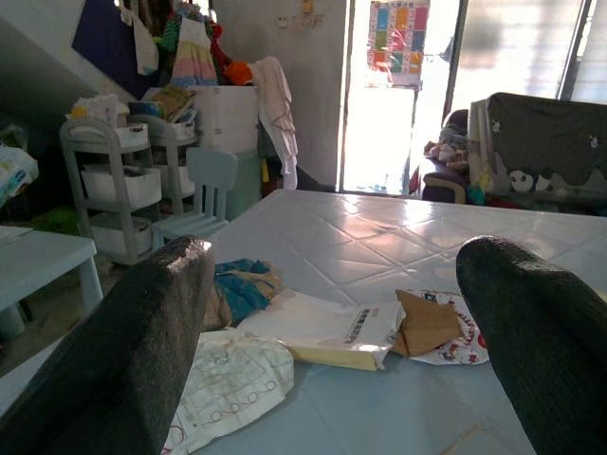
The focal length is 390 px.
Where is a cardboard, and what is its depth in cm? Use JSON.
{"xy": [429, 326], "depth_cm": 38.3}
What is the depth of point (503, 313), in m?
0.082
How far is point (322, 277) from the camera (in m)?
0.515
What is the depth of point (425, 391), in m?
0.319
